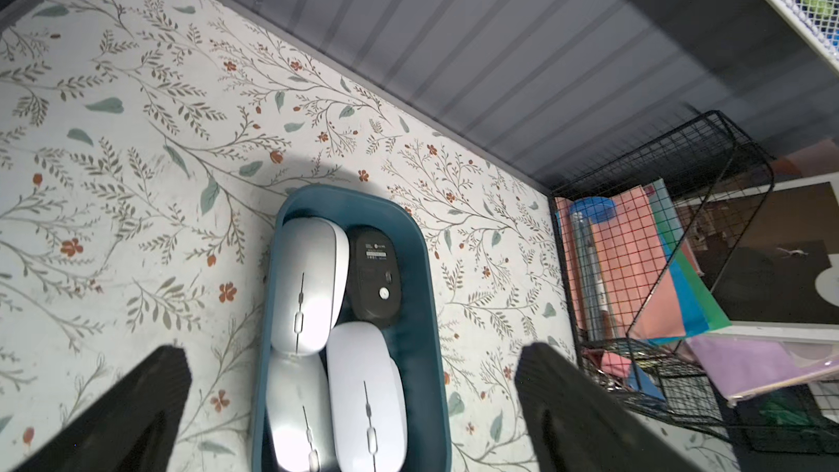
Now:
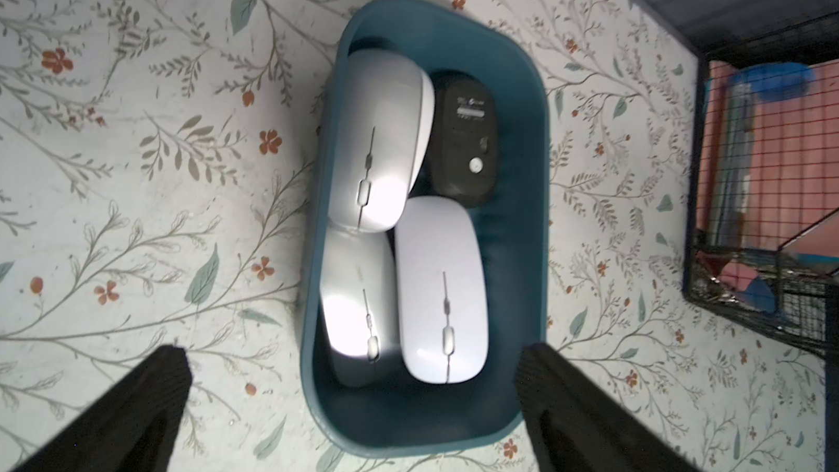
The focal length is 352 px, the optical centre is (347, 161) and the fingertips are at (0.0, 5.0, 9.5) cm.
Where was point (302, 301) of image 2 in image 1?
[252, 425]
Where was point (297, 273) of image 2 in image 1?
[248, 402]
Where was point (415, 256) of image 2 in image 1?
[342, 372]
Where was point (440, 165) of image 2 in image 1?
[357, 296]
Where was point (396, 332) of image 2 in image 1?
[332, 445]
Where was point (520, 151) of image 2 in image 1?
[414, 280]
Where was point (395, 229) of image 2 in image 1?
[326, 352]
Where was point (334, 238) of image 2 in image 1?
[277, 365]
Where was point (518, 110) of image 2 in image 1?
[409, 250]
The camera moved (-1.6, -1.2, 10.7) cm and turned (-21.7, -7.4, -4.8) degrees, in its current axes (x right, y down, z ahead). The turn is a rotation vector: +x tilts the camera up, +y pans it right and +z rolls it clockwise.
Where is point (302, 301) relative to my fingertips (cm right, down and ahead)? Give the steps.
Match in image 1: (252, 425)
Lens distortion: small, but non-square pixels can throw off triangulation
Estimated depth ≈ 19.7 cm
Right of the camera ≈ -2.5 cm
Down from the camera ≈ 7.3 cm
Offset = (right, down, depth) - fingertips = (-2.5, 7.3, 19.7) - (0.0, 5.0, 9.5) = (-2.5, 2.3, 10.2) cm
Between the fingers? no
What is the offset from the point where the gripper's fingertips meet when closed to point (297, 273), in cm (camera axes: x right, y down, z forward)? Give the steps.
Match in image 1: (248, 402)
Lens distortion: small, but non-square pixels can throw off triangulation
Estimated depth ≈ 24.1 cm
Right of the camera ≈ -3.5 cm
Down from the camera ≈ 7.2 cm
Offset = (right, down, depth) - fingertips = (-3.5, 7.2, 24.1) - (0.0, 5.0, 9.5) = (-3.5, 2.2, 14.6) cm
Between the fingers? no
